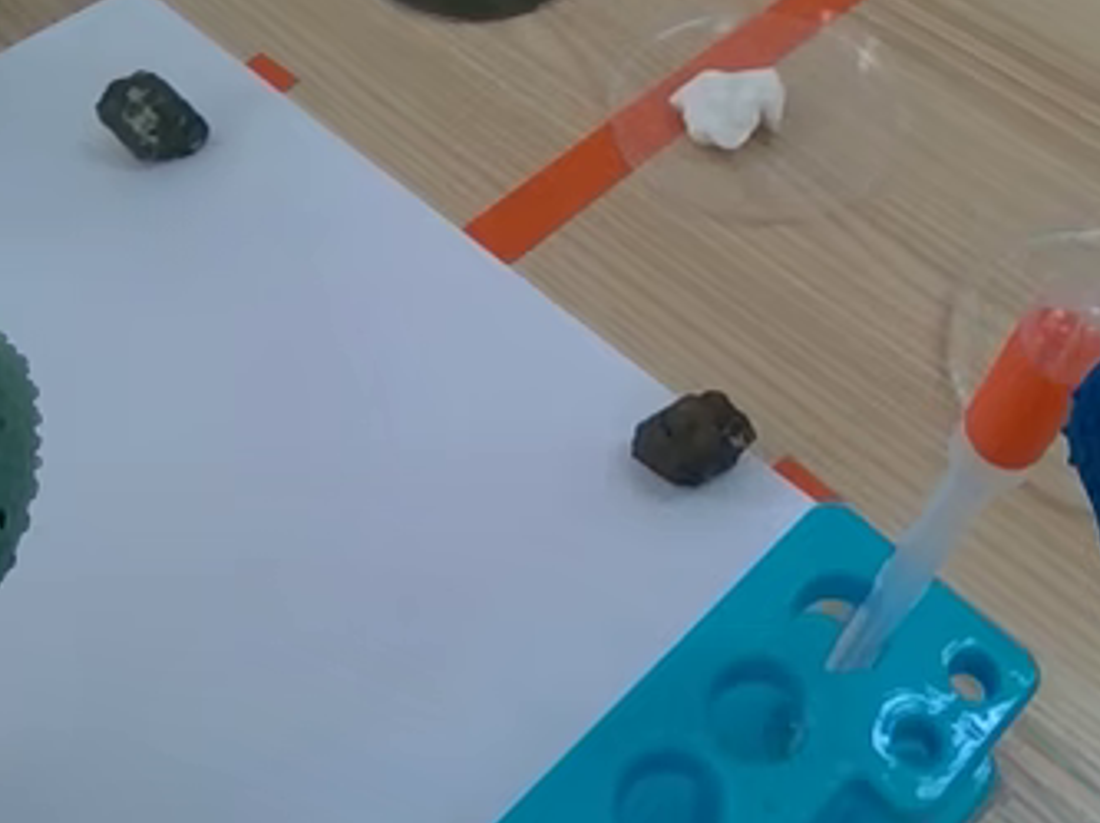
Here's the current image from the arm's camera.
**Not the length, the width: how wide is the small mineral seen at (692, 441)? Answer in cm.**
Roughly 2.6 cm

